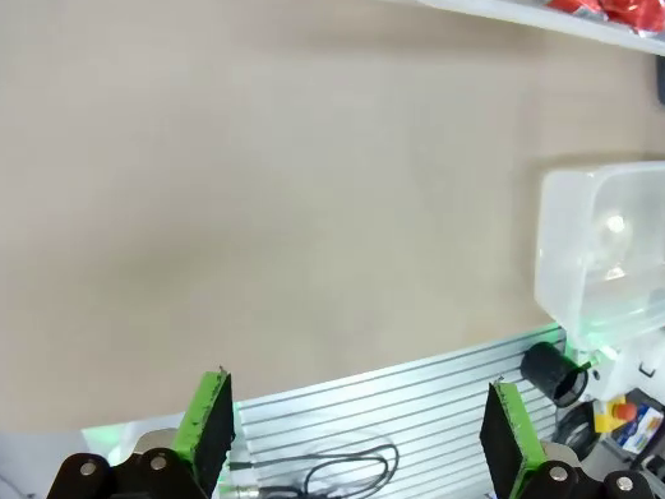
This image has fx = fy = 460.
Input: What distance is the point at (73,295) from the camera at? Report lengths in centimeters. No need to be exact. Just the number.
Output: 40
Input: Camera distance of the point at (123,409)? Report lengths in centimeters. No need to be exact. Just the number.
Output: 44
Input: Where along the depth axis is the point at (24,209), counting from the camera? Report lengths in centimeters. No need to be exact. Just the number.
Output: 36
